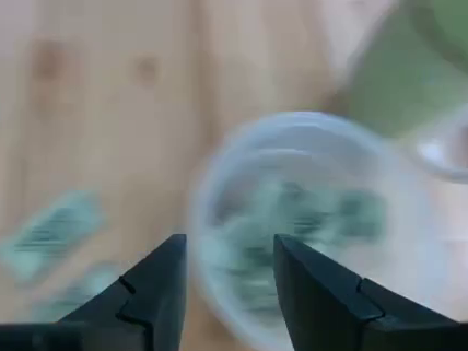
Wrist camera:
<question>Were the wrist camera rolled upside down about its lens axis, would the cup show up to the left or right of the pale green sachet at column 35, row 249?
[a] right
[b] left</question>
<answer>[b] left</answer>
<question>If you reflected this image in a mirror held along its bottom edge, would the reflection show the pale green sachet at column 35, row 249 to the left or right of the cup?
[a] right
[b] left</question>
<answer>[b] left</answer>
